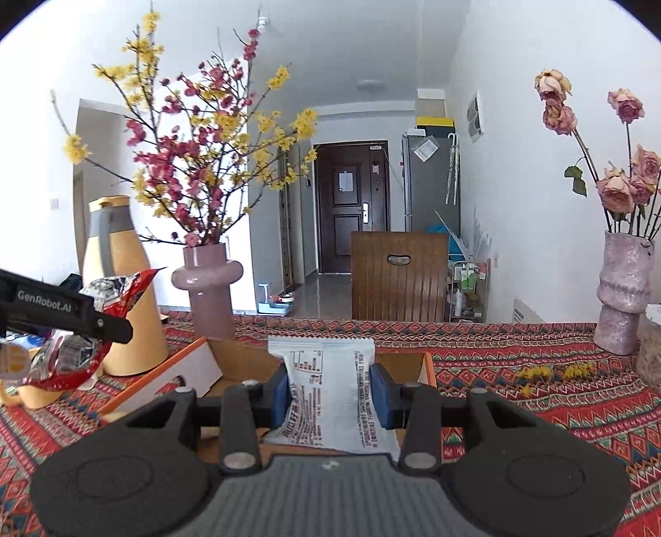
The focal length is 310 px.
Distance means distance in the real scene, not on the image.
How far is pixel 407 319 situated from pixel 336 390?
1132 mm

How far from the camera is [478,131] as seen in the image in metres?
1.778

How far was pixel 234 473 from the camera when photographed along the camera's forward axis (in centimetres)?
5.2

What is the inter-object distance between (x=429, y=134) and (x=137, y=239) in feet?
9.949

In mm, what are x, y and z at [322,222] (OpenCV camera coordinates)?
(-137, -1216, 4844)

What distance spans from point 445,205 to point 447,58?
1570mm

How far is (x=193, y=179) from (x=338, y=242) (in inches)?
177.57

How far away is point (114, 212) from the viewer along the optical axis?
39.9 centimetres

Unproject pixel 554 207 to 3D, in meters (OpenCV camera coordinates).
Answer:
(0.860, -0.349, 0.917)

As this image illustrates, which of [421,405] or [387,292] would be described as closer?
[421,405]

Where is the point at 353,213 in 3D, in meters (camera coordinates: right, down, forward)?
(0.349, -1.337, 4.745)

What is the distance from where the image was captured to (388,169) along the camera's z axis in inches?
173.76

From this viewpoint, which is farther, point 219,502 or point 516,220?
point 516,220

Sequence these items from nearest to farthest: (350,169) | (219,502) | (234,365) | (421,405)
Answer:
(219,502)
(421,405)
(234,365)
(350,169)

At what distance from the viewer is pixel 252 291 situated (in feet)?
9.683

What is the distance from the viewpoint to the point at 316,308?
3323 mm

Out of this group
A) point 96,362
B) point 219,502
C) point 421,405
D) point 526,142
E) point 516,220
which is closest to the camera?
point 219,502

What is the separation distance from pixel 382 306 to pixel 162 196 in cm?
95.1

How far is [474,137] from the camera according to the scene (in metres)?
1.966

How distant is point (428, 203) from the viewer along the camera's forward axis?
2.854 metres

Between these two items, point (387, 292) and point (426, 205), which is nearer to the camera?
point (387, 292)

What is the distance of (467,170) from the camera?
91.00 inches

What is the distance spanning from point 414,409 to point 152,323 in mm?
519
